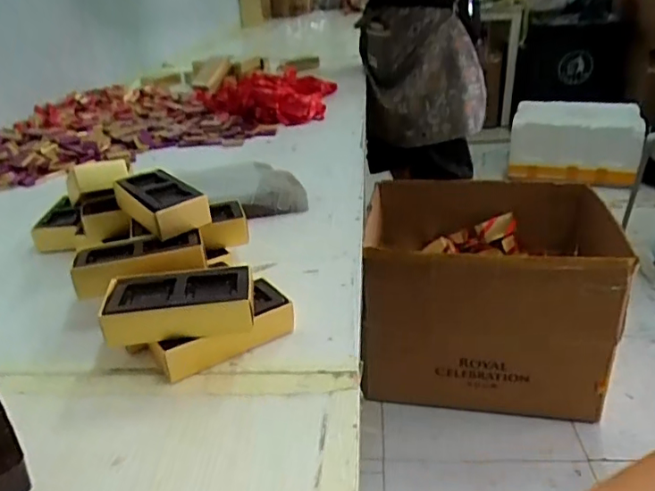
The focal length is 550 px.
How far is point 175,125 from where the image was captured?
1106 mm

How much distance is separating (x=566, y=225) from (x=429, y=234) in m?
0.368

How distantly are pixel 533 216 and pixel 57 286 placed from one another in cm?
128.7

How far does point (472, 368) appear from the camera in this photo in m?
1.298

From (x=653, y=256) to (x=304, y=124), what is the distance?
163.1cm

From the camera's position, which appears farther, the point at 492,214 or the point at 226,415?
the point at 492,214

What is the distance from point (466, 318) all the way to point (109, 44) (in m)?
1.177

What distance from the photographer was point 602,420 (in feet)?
4.257

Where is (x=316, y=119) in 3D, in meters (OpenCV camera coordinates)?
(-0.022, -0.257, 1.126)

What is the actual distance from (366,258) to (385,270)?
0.048 m

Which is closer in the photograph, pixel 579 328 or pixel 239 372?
pixel 239 372

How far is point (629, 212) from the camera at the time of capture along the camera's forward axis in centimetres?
217.9

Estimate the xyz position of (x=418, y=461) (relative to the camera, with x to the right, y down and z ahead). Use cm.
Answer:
(20.8, 49.2, 126.1)

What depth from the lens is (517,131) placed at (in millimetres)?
2615

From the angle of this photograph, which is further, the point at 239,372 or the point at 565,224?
the point at 565,224

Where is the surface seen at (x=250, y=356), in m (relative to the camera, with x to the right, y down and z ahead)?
(-0.064, 0.093, 0.462)

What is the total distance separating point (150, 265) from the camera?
1.601 feet

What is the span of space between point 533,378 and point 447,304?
29.8 cm

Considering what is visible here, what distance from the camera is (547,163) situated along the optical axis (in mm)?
2654

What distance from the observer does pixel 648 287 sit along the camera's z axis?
182.3 centimetres

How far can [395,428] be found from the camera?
1343 mm

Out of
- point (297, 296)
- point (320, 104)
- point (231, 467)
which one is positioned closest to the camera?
point (231, 467)

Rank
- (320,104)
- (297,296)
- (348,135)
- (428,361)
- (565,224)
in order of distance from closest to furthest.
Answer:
(297,296) < (348,135) < (320,104) < (428,361) < (565,224)
